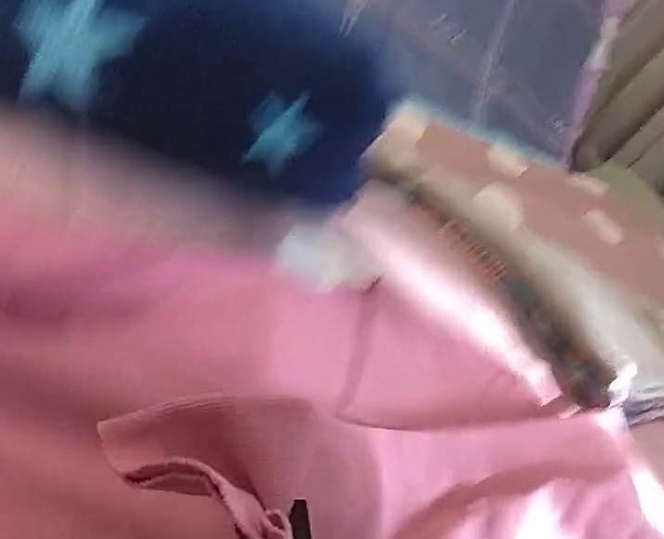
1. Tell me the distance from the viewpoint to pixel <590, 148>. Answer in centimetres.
138.2 cm
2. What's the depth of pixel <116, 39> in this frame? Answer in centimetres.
20.4 cm
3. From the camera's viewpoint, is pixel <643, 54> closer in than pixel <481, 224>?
no
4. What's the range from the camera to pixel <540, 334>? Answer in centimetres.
36.1 cm
